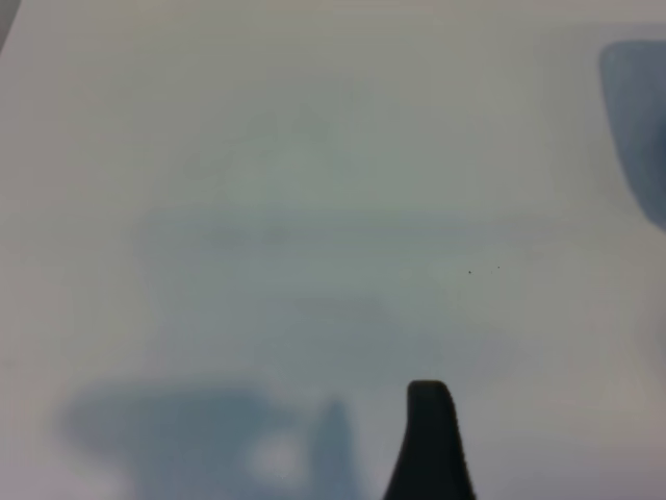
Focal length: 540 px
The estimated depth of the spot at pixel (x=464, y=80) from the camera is 42.7 cm.
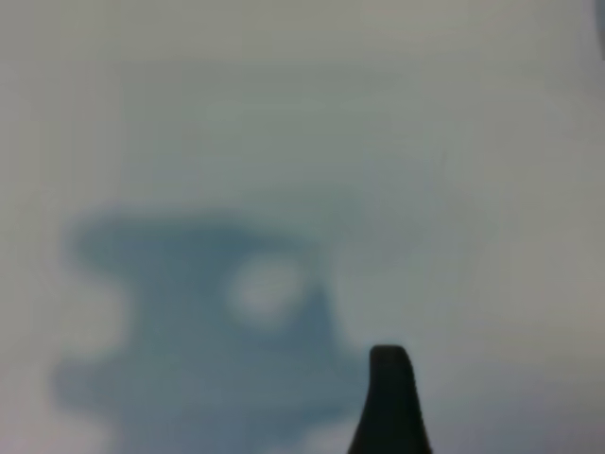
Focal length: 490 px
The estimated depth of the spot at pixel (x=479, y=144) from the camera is 31.9 cm.
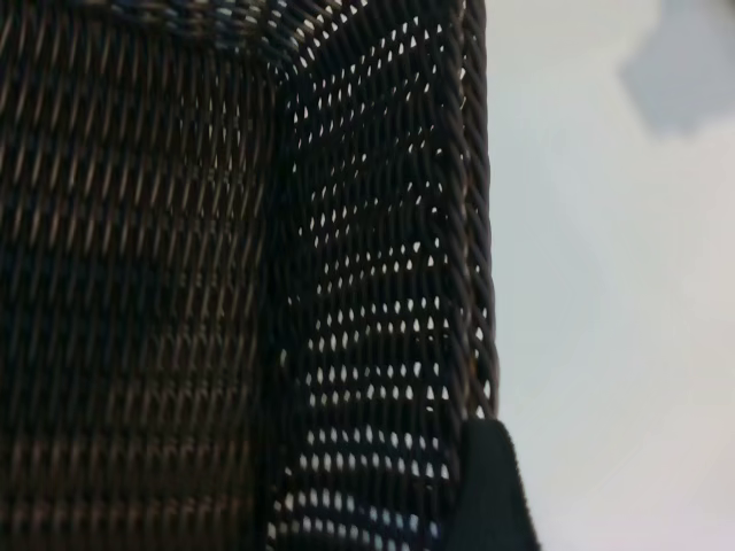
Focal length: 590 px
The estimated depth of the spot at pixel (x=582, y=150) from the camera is 31.4 cm.
